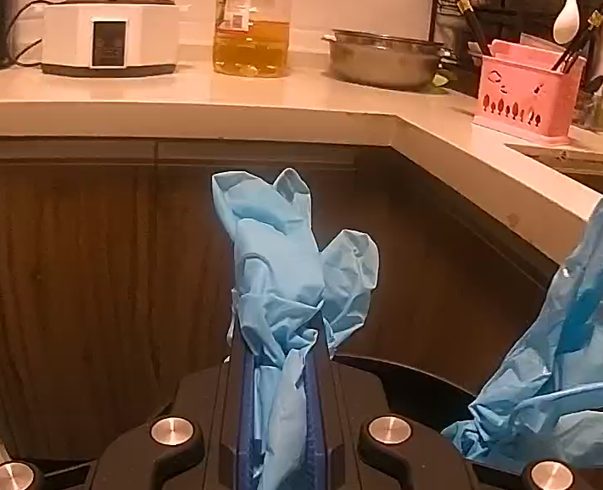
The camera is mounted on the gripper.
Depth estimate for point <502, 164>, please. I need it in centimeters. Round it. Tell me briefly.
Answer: 53 centimetres or so.
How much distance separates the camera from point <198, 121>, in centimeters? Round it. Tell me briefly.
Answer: Somewhere near 69 centimetres.
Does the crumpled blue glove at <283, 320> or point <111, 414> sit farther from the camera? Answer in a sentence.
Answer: Point <111, 414> is farther.
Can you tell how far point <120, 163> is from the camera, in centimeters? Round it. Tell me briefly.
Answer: Roughly 70 centimetres from the viewpoint.
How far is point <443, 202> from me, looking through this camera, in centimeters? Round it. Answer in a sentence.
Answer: Point <443, 202> sits about 67 centimetres away.
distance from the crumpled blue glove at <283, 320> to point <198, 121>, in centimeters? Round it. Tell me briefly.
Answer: About 62 centimetres apart.
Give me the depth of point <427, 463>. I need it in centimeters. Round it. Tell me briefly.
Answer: Looks like 7 centimetres.
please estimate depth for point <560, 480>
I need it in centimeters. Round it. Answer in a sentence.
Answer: Its depth is about 7 centimetres.
